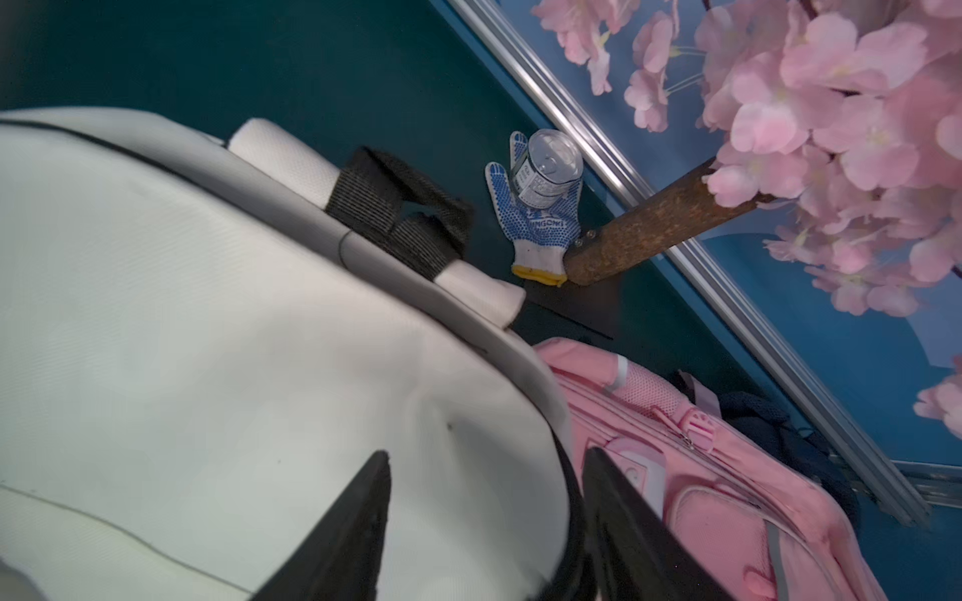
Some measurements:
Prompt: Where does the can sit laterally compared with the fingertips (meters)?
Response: 0.083m to the right

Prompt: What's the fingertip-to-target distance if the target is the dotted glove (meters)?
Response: 0.394m

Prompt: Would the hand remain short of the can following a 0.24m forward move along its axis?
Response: yes

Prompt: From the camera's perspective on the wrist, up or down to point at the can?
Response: up

